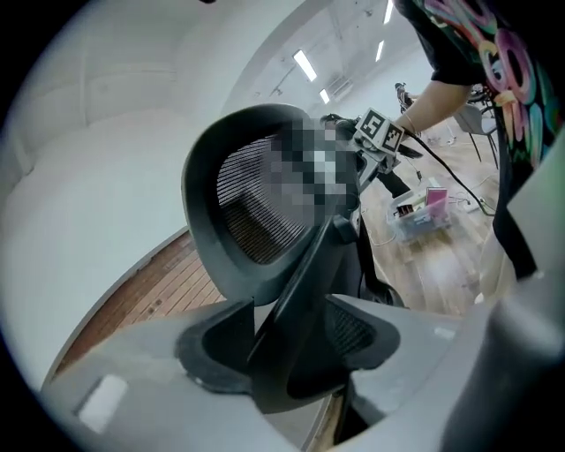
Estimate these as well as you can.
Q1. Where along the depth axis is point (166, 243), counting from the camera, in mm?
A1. 654

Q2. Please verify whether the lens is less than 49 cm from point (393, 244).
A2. no

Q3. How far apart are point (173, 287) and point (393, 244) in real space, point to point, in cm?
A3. 189.3

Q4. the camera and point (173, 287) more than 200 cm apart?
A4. no

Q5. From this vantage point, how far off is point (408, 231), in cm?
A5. 99.5

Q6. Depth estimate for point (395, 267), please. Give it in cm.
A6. 95.7

